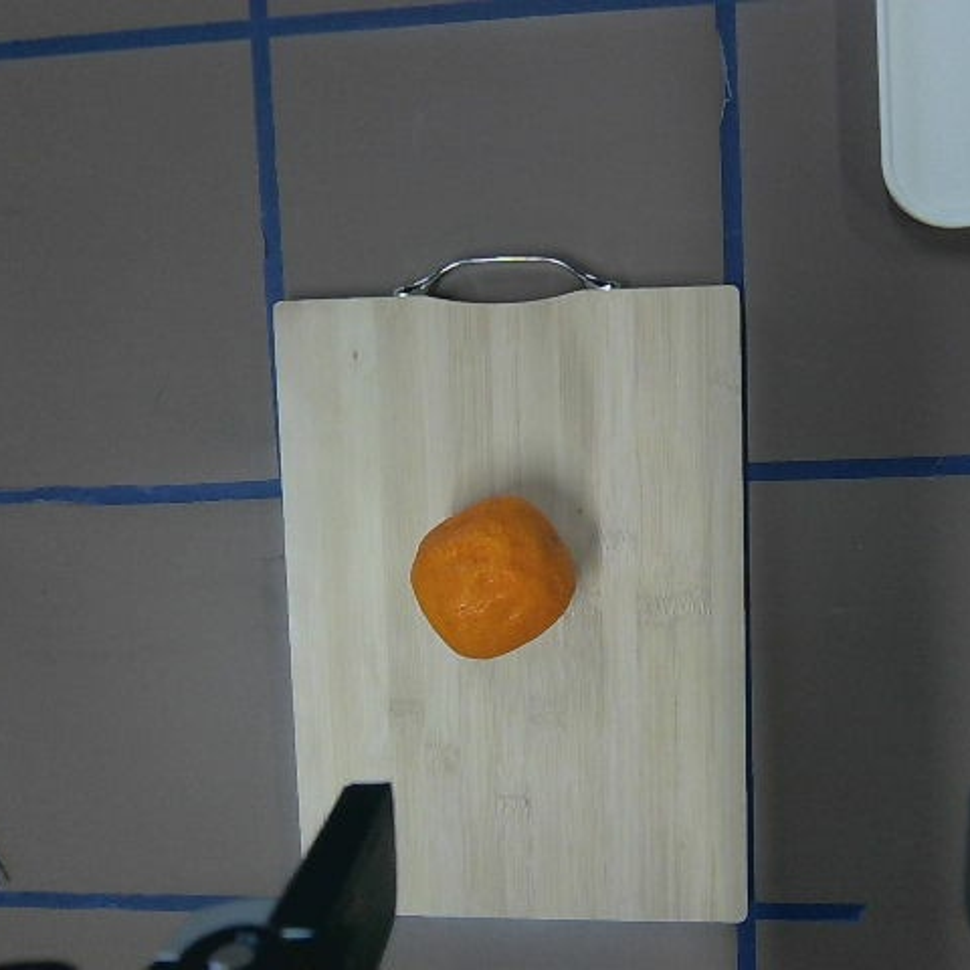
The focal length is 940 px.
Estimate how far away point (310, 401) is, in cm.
49.6
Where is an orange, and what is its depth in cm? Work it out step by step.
Position in the image: (494, 576)
Edges: (428, 620), (558, 533)
Apparent size = √((558 − 428)² + (620 − 533)²) = 156 px
Real size ≈ 7.3 cm
Depth = focal length × real size / apparent size = 940 × 7.3 / 156 = 44.0 cm
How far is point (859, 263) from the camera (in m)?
0.472
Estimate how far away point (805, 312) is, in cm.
47.7
